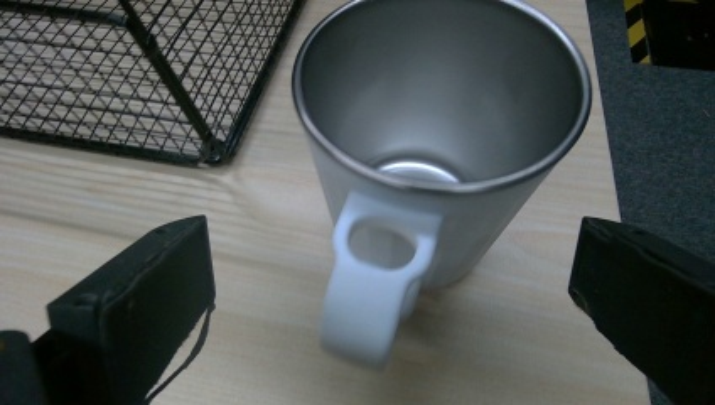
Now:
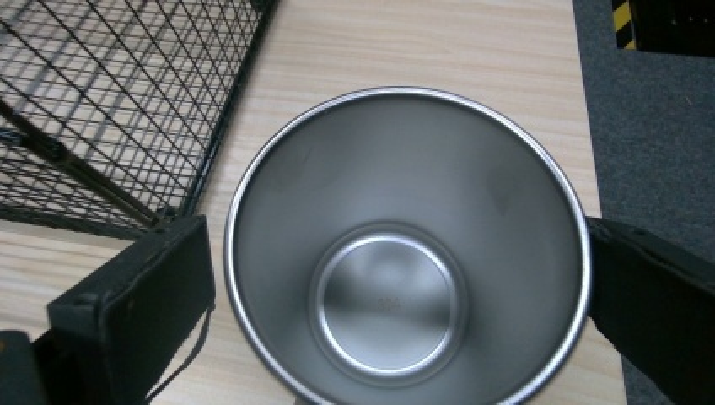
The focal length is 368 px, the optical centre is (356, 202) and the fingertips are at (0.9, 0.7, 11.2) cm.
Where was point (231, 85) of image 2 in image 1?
[275, 43]
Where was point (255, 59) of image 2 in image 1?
[292, 28]
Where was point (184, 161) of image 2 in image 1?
[235, 92]
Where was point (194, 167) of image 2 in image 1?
[242, 100]
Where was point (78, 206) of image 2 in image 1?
[141, 130]
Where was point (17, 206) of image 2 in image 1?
[88, 135]
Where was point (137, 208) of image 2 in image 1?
[197, 117]
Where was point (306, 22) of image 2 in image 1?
out of view
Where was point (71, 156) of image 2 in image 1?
[158, 49]
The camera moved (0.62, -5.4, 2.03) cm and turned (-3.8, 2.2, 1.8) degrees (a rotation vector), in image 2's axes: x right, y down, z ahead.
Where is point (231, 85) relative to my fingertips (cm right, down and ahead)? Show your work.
In image 1: (275, 43)
Lens distortion: small
Without the rotation = (275, 43) rotated by (3.8, -2.2, -1.8) degrees = (252, 14)
Disparity in y = 14 - 85 = -71 px
Pixels from centre = 14 - 202 = -188 px
Depth = (focal length * move down - pixels from centre * move ahead) / disparity = (368 * (-5.4) - (-188) * 2.03) / (-71) = (-1987.2 - (-381.64)) / (-71) = -1605.56 / (-71) = 22.6 cm
Right of the camera = (x - centre x) * depth / focal length = (231 - 356) * 22.6 / 368 = -7.7 cm
Down from the camera = (y - centre y) * depth / focal length = (85 - 202) * 22.6 / 368 = -7.2 cm
From the fingertips = (right, down, depth) - fingertips = (-7.7, -7.2, 22.6) - (0.9, 0.7, 11.2) = (-8.6, -7.9, 11.4) cm
Between the fingers? no
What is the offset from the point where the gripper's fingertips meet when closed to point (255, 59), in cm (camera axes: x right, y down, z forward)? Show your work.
In image 1: (292, 28)
Lens distortion: small
Without the rotation = (292, 28) rotated by (3.8, -2.2, -1.8) degrees = (269, -2)
Disparity in y = -2 - 59 = -61 px
Pixels from centre = -2 - 202 = -204 px
Depth = (focal length * move down - pixels from centre * move ahead) / disparity = (368 * (-5.4) - (-204) * 2.03) / (-61) = (-1987.2 - (-414.12)) / (-61) = -1573.08 / (-61) = 25.8 cm
Right of the camera = (x - centre x) * depth / focal length = (255 - 356) * 25.8 / 368 = -7.1 cm
Down from the camera = (y - centre y) * depth / focal length = (59 - 202) * 25.8 / 368 = -10.0 cm
From the fingertips = (right, down, depth) - fingertips = (-7.1, -10.0, 25.8) - (0.9, 0.7, 11.2) = (-8.0, -10.7, 14.6) cm
Between the fingers? no
